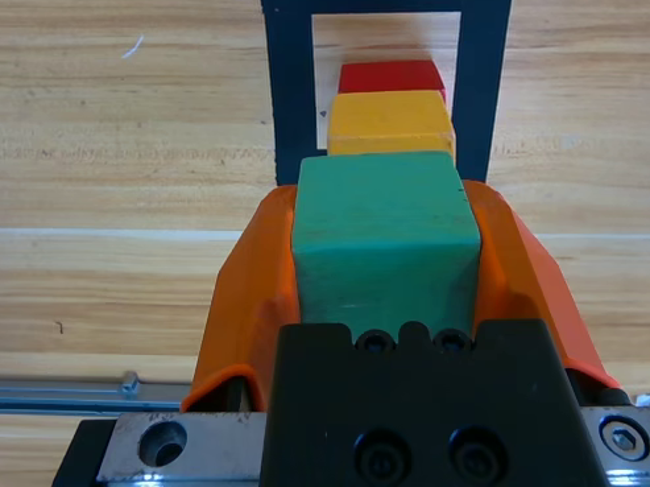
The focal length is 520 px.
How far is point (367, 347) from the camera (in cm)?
8.2
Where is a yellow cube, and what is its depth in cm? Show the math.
Location: (381, 120)
Edge pixels: (330, 121), (452, 123)
Span in the image = sqrt((452 - 330)**2 + (123 - 121)**2) = 122 px
Physical span ~ 3.8 cm
Distance = focal length * physical span / span in the image = 520 * 3.8 / 122 = 16.2 cm
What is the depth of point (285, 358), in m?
0.07
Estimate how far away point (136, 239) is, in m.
0.27
